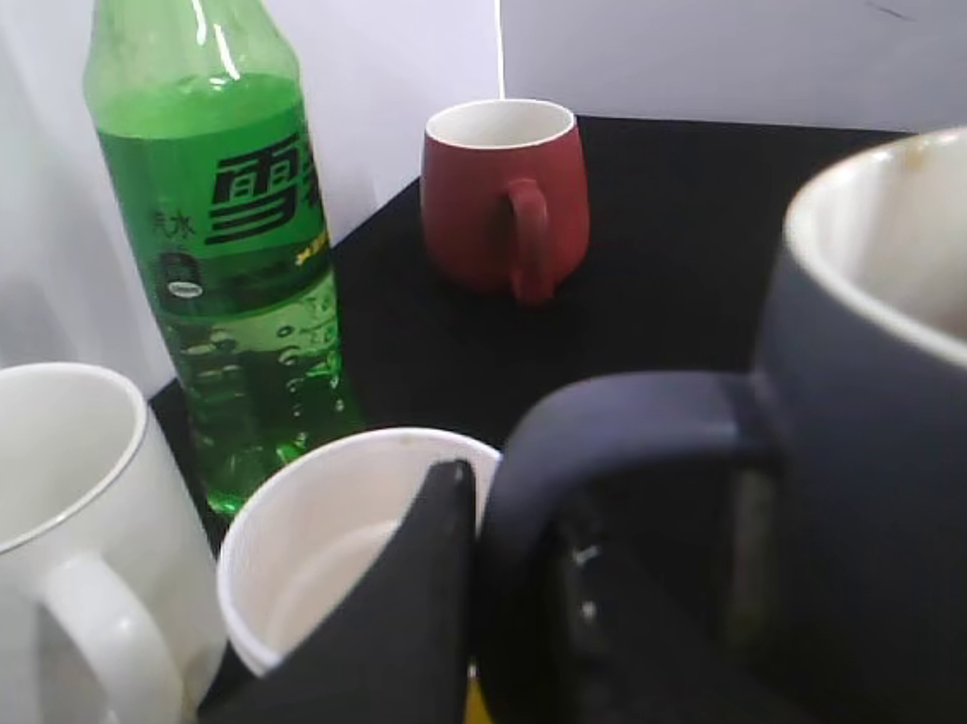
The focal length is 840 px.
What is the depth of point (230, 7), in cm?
23.6
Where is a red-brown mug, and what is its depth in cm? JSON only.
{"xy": [507, 199], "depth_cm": 41.0}
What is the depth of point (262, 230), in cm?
25.2
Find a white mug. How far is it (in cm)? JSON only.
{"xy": [36, 551], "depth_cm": 19.3}
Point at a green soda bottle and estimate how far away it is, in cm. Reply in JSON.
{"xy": [226, 259], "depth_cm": 25.1}
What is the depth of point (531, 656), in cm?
9.4
